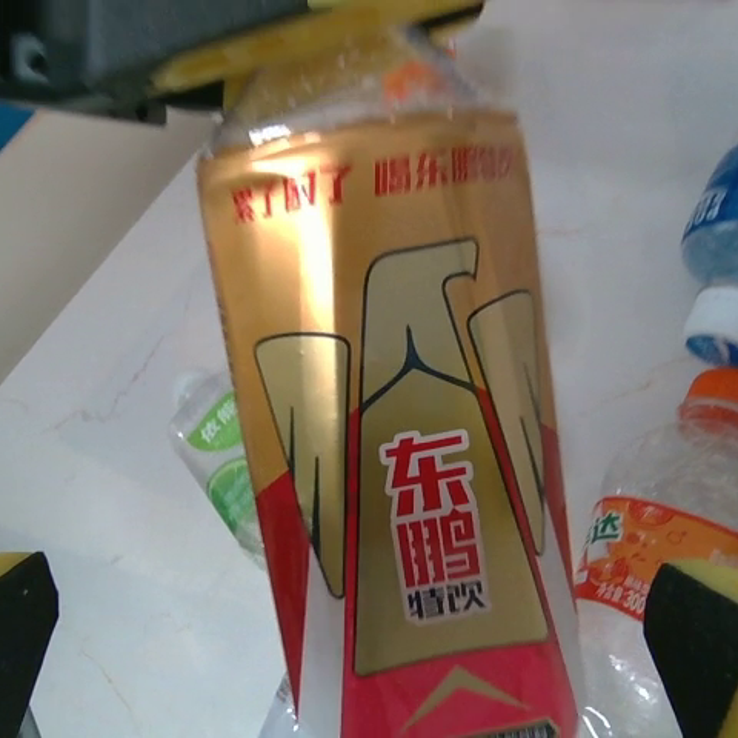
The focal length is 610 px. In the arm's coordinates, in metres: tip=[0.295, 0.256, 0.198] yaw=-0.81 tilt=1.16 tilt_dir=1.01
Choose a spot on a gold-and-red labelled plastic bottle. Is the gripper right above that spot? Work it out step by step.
Gold-and-red labelled plastic bottle: at (391, 400)
Going straight down, the gripper lands at: (401, 613)
Error right in the image ≈ 0.011 m
Error up in the image ≈ 0.029 m
Image right, in the arm's axes = (cos(yaw), sin(yaw)) = (cos(-0.81), sin(-0.81)) = (0.689, -0.724)
Image up, in the arm's axes = (-sin(yaw), cos(yaw)) = (0.724, 0.689)
Move = error right × image right + error up × image up = 0.011 × (0.689, -0.724) + 0.029 × (0.724, 0.689) = (0.029, 0.012) m
Target = tip + move = (0.295, 0.256) + (0.029, 0.012) = (0.324, 0.268) m
Distance to move = √(0.029² + 0.012²) = 0.031 m
Lined up (within 0.02 m)? 0.031 ≥ 0.02, so no
